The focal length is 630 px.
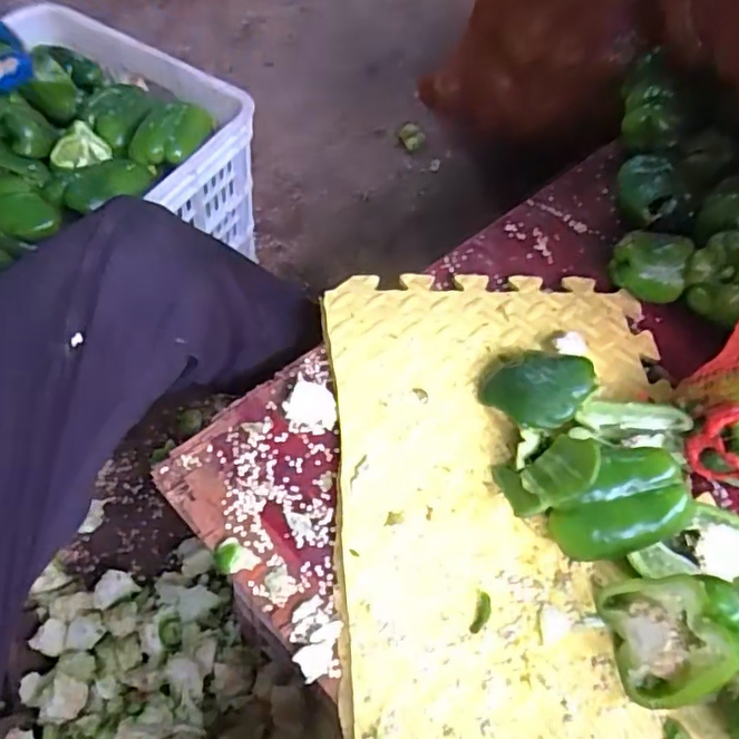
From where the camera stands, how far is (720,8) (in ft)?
2.241

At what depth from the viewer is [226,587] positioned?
71.6cm

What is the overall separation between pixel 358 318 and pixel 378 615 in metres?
0.268

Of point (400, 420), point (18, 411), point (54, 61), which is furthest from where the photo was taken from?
point (54, 61)

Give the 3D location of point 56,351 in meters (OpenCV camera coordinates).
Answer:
(-0.209, -0.012, 0.415)

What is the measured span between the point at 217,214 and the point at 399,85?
67.5 cm

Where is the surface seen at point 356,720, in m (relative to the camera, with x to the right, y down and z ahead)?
(-0.009, 0.229, 0.408)

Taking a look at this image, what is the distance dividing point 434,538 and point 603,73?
31.16 inches

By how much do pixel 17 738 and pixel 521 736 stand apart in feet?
1.550

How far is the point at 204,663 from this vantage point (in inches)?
24.93

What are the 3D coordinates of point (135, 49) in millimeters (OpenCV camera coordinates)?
(-295, -402, 788)

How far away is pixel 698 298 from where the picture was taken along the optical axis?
624 mm

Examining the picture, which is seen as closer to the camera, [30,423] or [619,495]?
[30,423]

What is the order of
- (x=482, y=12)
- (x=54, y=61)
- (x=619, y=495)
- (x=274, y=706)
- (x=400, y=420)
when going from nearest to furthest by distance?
(x=619, y=495) → (x=400, y=420) → (x=274, y=706) → (x=54, y=61) → (x=482, y=12)

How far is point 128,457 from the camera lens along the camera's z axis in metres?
0.801

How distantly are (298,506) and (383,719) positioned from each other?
0.528 feet

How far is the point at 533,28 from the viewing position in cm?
100.2

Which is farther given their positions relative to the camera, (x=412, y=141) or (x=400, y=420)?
(x=412, y=141)

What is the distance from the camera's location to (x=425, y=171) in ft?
3.854

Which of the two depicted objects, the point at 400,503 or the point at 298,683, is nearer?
the point at 400,503

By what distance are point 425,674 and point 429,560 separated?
0.260 ft

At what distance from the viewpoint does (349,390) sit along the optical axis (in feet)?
1.781

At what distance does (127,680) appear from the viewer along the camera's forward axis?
0.629 meters
